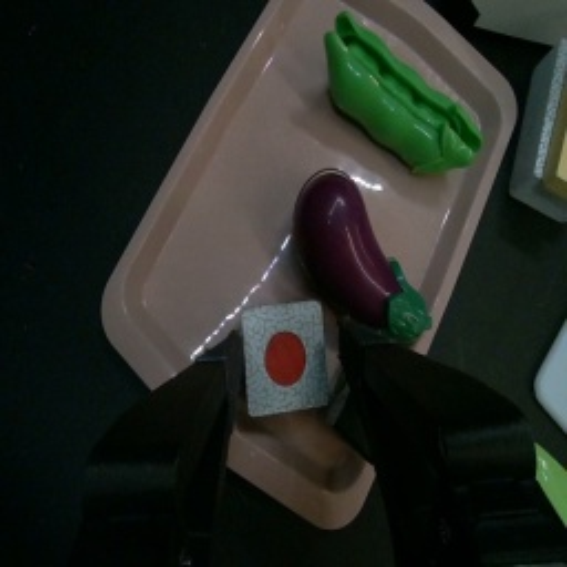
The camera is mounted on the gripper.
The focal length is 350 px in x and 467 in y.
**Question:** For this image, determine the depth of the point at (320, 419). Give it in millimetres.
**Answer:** I'd estimate 169 mm.

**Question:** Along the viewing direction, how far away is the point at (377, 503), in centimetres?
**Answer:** Estimated at 17.1 cm.

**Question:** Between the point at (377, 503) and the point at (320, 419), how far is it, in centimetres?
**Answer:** 4.3 cm or so.

